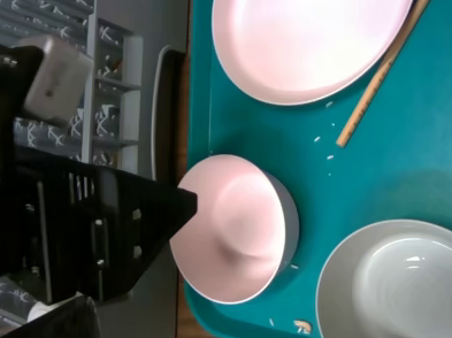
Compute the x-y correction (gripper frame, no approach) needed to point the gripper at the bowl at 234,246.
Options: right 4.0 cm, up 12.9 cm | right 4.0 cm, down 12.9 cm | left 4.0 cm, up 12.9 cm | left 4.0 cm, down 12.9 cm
left 4.0 cm, down 12.9 cm
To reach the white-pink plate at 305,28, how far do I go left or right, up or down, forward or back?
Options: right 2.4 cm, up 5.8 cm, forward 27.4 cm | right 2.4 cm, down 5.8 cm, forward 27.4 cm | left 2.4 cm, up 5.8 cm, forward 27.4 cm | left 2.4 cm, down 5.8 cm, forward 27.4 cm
right 2.4 cm, up 5.8 cm, forward 27.4 cm
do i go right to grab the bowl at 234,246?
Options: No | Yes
No
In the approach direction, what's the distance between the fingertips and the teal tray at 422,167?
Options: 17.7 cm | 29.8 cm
17.7 cm
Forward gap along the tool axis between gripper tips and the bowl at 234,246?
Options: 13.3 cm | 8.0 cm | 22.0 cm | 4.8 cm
22.0 cm
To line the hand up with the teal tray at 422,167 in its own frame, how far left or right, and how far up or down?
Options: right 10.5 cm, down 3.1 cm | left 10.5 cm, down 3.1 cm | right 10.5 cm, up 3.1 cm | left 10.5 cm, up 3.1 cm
right 10.5 cm, down 3.1 cm
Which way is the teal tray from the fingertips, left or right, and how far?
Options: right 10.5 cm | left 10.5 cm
right 10.5 cm
